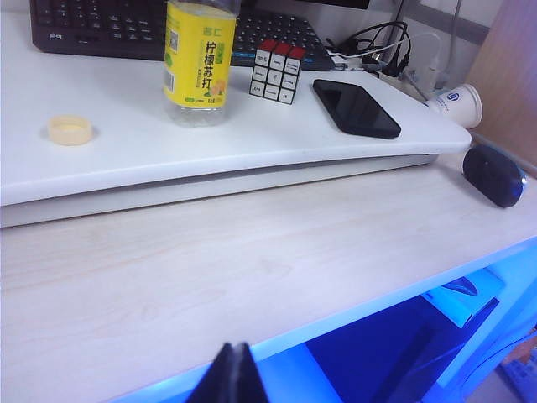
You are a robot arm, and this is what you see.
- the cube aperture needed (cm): 5.7
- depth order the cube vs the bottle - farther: cube
